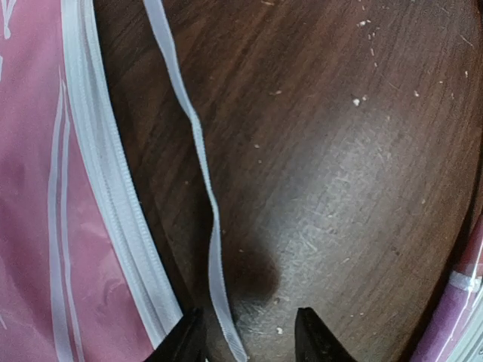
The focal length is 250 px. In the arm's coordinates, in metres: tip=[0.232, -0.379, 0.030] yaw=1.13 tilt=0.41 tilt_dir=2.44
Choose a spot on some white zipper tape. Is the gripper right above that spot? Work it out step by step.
White zipper tape: pixel (155, 9)
Going straight down, the gripper lands at: (245, 298)
Gap right in the image ≈ -0.045 m
Gap up in the image ≈ 0.140 m
Image right, in the arm's axes = (cos(yaw), sin(yaw)) = (cos(1.13), sin(1.13)) = (0.427, 0.904)
Image up, in the arm's axes = (-sin(yaw), cos(yaw)) = (-0.904, 0.427)
Move = gap right · image right + gap up · image up = -0.045 · (0.427, 0.904) + 0.140 · (-0.904, 0.427) = (-0.146, 0.019) m
New position = tip + move = (0.232, -0.379) + (-0.146, 0.019) = (0.086, -0.360) m
Distance to move = √((-0.146)² + 0.019²) = 0.147 m
Lined up (within 0.02 m)? 0.147 ≥ 0.02, so no
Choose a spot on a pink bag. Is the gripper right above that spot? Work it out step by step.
Pink bag: pixel (87, 296)
Going straight down, the gripper lands at: (245, 298)
Gap right in the image ≈ -0.078 m
Gap up in the image ≈ 0.001 m
Image right, in the arm's axes = (cos(yaw), sin(yaw)) = (cos(1.13), sin(1.13)) = (0.427, 0.904)
Image up, in the arm's axes = (-sin(yaw), cos(yaw)) = (-0.904, 0.427)
Move = gap right · image right + gap up · image up = -0.078 · (0.427, 0.904) + 0.001 · (-0.904, 0.427) = (-0.034, -0.070) m
New position = tip + move = (0.232, -0.379) + (-0.034, -0.070) = (0.198, -0.449) m
Distance to move = √((-0.034)² + (-0.070)²) = 0.078 m
Lined up (within 0.02 m)? 0.078 ≥ 0.02, so no
